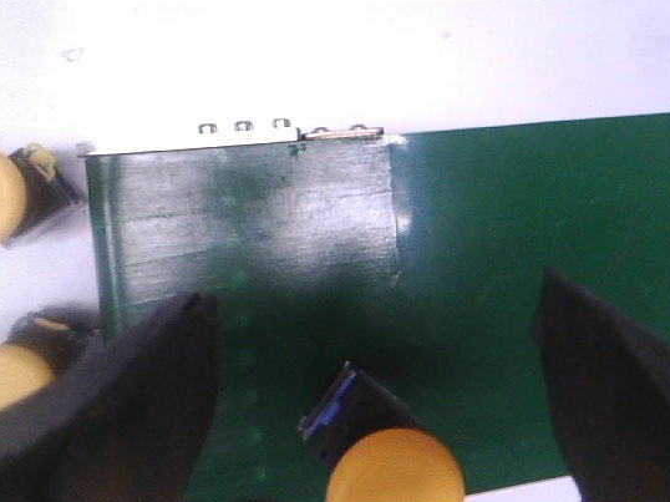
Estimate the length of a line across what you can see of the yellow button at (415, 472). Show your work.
True size ≈ 3.4 cm
Edge pixels: (334, 472), (460, 472)
Size in pixels = 460 − 334 = 126 px
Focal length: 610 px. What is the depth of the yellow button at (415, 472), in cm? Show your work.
Depth = focal length × true size / size in pixels = 610 × 3.4 / 126 = 16.5 cm
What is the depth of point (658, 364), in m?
0.083
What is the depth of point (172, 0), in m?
0.295
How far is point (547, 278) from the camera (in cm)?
12.6
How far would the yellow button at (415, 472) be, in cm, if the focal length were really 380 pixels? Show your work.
Depth = focal length × true size / size in pixels = 380 × 3.4 / 126 = 10.3 cm
